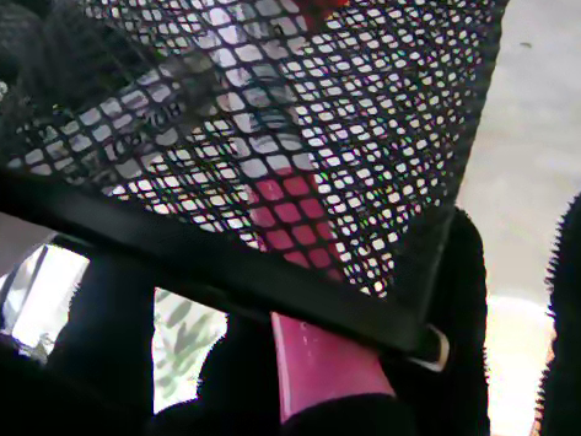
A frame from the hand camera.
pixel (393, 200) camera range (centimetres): 9.1
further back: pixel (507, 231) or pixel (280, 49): pixel (507, 231)
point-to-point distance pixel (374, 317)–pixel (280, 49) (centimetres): 3.6
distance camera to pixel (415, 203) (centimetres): 9.2
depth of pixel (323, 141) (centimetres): 8.7
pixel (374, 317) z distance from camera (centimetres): 8.7
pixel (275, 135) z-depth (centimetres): 8.6
